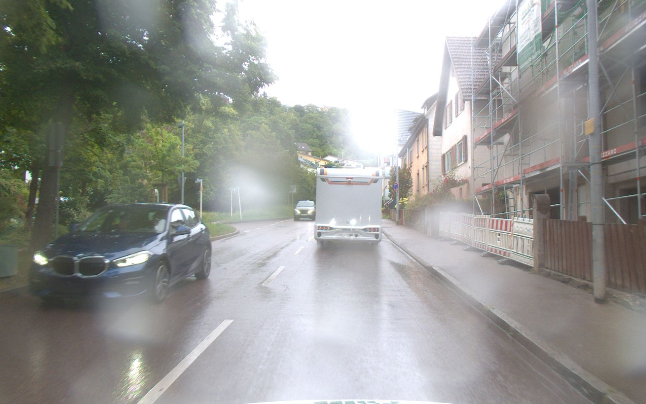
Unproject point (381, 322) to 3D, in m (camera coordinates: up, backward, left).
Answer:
(-3.75, -17.30, -1.70)

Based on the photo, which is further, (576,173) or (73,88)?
(576,173)

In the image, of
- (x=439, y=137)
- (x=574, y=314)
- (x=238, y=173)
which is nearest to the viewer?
(x=574, y=314)

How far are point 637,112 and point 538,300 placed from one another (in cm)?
886

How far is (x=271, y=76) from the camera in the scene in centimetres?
1398

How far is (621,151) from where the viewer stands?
41.4ft

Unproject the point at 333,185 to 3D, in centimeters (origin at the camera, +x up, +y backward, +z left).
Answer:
(40, -1760, -18)

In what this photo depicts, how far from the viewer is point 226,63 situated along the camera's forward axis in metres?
13.2

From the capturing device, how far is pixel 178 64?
12985mm

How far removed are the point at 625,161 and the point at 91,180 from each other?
23320 millimetres

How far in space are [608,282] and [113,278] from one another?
7066 millimetres

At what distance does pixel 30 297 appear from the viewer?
331 inches

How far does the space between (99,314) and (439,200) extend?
69.4 ft

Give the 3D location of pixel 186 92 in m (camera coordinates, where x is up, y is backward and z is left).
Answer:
(2.66, -14.34, 3.75)

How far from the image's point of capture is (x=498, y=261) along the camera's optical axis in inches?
527

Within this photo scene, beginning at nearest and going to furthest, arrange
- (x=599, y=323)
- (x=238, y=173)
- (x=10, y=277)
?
(x=599, y=323), (x=10, y=277), (x=238, y=173)

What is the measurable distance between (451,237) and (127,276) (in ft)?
52.1

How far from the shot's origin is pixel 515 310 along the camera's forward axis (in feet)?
23.9

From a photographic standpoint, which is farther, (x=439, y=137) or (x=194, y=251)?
(x=439, y=137)

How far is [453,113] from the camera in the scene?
3169 cm

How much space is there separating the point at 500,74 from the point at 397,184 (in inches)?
720

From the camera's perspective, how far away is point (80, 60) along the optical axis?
1337cm

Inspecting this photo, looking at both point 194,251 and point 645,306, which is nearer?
point 645,306
